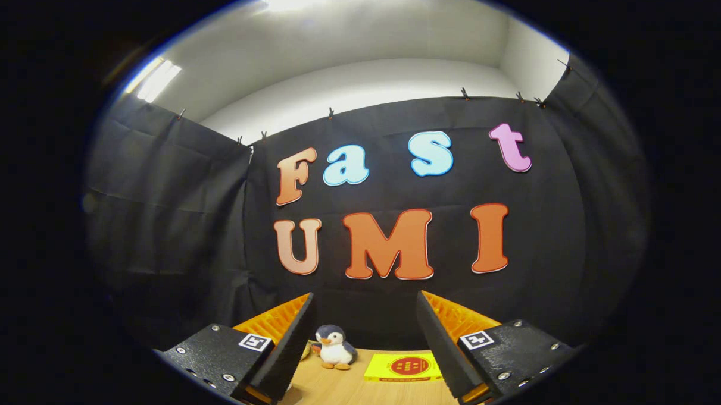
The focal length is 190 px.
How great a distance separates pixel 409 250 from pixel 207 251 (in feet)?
3.503

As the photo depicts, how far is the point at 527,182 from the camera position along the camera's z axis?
1.984 feet

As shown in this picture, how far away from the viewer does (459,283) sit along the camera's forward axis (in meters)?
0.603

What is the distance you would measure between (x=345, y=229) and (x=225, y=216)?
0.800m

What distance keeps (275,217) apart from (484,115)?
1269 millimetres

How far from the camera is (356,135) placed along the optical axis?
938 millimetres

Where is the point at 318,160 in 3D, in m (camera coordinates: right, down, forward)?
(-0.220, -0.251, 0.983)

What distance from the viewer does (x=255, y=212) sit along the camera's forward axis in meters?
1.074

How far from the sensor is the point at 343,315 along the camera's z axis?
2.351 feet

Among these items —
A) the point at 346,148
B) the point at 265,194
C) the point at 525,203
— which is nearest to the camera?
the point at 525,203

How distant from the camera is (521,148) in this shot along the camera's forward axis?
0.643 m

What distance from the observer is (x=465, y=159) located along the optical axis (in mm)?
721

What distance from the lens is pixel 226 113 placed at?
6.115ft

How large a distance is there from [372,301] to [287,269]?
472 millimetres

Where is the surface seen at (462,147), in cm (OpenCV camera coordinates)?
(43.8, -28.4, 73.9)

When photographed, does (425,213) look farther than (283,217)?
No

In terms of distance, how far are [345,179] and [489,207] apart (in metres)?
0.633

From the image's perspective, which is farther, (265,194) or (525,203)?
(265,194)

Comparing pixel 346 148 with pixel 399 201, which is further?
pixel 346 148

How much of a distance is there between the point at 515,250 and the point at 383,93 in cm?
129.6

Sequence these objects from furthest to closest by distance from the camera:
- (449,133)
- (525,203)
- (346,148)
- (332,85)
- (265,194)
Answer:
(332,85)
(265,194)
(346,148)
(449,133)
(525,203)

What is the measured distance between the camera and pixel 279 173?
1.076 metres

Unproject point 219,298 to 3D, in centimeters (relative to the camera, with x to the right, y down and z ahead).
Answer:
(-81.0, 59.8, 75.4)
